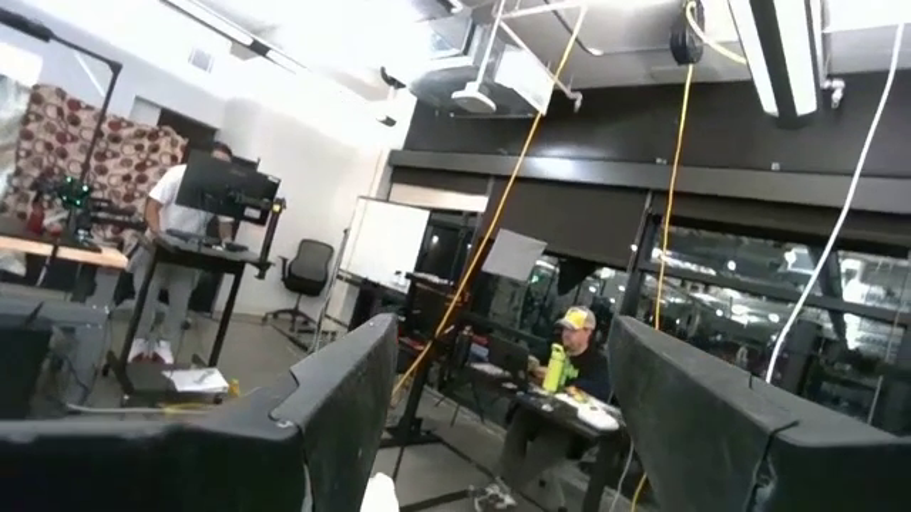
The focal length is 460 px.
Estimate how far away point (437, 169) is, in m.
5.031
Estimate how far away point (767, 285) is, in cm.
311.4
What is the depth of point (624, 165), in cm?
363.6
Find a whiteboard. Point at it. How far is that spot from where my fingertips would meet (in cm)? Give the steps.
Where the fingertips would meet: at (502, 340), depth ≈ 11.0 cm
Whiteboard: at (387, 225), depth ≈ 476.4 cm
Ahead = object depth − fingertip depth = 476.4 − 11.0 = 465.4 cm
Right of the fingertips ≈ -75.3 cm
Down from the fingertips ≈ -38.2 cm
Straight-line distance = √(ahead² + right² + down²) = √(465.4² + (-75.3)² + (-38.2)²) = 473.0 cm
